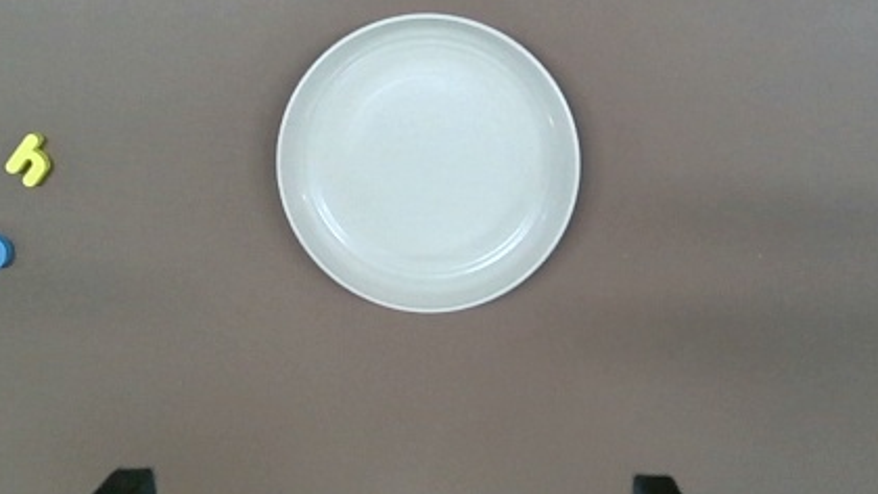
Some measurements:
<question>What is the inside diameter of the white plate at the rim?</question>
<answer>Around 0.186 metres.</answer>
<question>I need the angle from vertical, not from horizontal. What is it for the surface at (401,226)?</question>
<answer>Around 88°.</answer>
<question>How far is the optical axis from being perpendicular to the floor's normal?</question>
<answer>Around 74°.</answer>
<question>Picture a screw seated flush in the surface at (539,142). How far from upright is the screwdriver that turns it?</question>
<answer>Around 20°.</answer>
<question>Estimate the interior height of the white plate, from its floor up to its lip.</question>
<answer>Around 0.018 metres.</answer>
